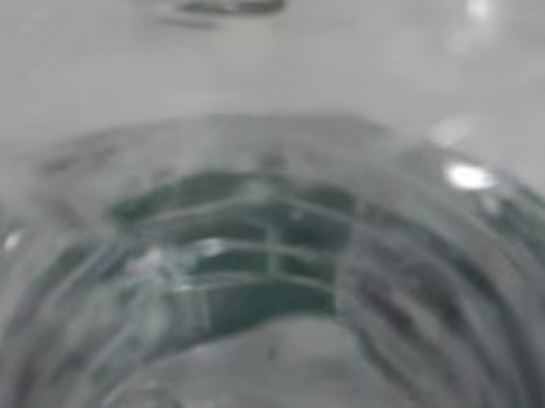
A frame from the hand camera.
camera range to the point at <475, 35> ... 32 cm
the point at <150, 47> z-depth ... 30 cm
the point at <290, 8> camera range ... 32 cm
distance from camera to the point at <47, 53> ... 29 cm
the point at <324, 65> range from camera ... 30 cm
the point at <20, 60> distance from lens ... 29 cm
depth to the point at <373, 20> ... 32 cm
